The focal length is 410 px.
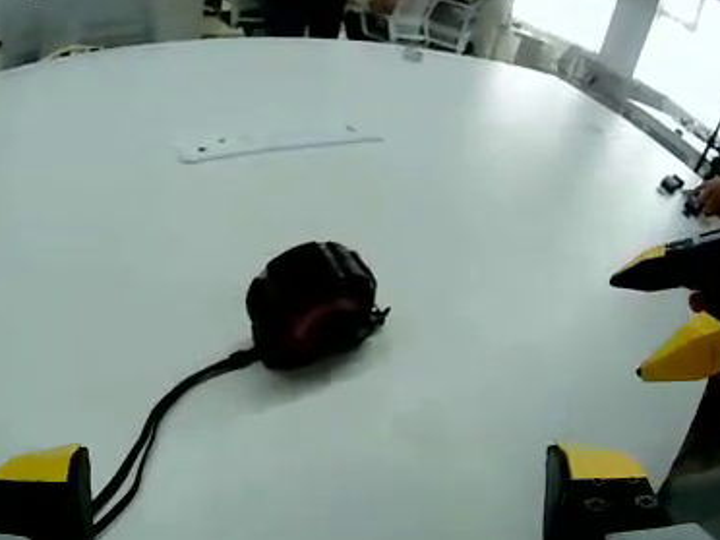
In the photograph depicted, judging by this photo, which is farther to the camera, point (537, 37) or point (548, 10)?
point (548, 10)

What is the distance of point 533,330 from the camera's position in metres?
0.375

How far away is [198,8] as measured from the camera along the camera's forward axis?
242.5cm

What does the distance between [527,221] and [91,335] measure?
1.703 feet

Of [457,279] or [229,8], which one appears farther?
[229,8]

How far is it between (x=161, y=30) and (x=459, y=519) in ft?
10.336

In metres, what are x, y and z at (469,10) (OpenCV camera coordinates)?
(1.058, -2.392, 3.183)

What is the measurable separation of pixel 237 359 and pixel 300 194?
0.225 meters

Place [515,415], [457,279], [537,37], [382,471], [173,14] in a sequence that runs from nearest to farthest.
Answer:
[382,471]
[515,415]
[457,279]
[173,14]
[537,37]

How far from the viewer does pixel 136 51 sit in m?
0.735

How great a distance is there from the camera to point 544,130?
88.5 cm

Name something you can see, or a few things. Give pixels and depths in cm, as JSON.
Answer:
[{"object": "tape measure", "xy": [314, 306], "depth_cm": 24.7}]

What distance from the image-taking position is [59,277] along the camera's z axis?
0.288 m

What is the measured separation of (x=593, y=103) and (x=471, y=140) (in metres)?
1.212

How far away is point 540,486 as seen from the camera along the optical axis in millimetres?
257

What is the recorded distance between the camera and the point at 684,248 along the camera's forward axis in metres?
0.214

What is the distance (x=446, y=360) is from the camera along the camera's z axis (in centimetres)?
32.7

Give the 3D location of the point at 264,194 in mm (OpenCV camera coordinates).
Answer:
(-104, -81, 432)
